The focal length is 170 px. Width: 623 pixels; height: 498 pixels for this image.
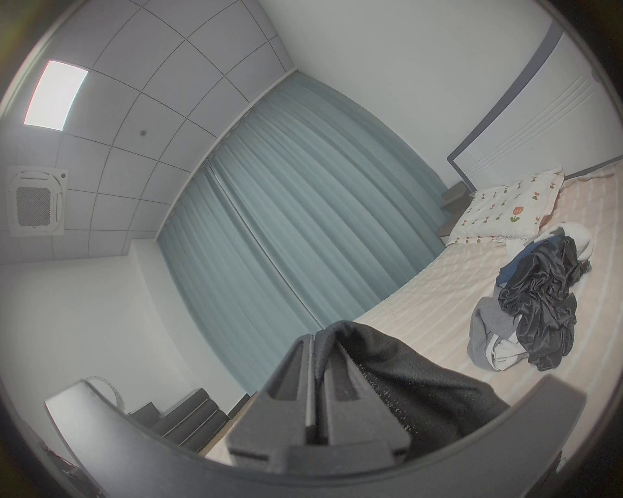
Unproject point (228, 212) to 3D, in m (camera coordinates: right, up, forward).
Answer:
(-0.950, 0.423, 1.797)

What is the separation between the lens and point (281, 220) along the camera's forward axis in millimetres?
1614

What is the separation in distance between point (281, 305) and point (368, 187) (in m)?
1.390

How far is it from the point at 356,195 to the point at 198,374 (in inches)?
109.99

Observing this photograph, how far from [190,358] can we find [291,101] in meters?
3.416

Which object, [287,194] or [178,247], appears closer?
[287,194]

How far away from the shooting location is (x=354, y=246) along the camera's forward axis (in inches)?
56.33

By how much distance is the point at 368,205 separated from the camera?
1388 mm

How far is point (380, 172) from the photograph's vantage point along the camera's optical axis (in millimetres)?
1351

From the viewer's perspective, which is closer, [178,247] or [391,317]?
[391,317]

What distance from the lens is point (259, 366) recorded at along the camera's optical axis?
1.771 meters

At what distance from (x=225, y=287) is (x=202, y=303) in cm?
57.1

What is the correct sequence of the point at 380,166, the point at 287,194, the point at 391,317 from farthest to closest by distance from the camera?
the point at 287,194, the point at 380,166, the point at 391,317

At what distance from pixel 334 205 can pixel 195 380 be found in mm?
2688

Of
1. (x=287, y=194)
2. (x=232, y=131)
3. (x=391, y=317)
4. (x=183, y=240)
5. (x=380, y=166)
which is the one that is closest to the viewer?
(x=391, y=317)

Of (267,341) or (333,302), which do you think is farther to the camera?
(267,341)

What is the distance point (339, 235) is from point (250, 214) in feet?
3.178

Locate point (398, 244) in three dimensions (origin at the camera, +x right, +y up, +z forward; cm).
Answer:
(74.3, 4.5, 132.9)

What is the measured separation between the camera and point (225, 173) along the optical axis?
1.806 meters

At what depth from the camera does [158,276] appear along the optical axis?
78.67 inches

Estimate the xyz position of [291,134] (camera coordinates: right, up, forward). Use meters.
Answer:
(-0.207, 1.224, 1.562)

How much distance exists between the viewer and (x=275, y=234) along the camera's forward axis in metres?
1.633

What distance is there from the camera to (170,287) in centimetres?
207.0
